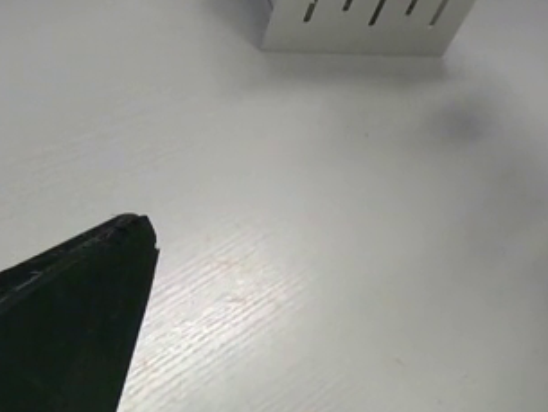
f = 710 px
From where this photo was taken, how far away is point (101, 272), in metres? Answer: 0.133 metres.
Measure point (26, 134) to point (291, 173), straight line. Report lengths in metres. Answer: 0.182 metres.
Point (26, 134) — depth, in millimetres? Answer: 493 millimetres.
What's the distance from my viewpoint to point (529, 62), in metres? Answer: 0.697 metres.
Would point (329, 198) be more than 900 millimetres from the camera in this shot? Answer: No.
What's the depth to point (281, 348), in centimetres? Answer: 44.7 centimetres.
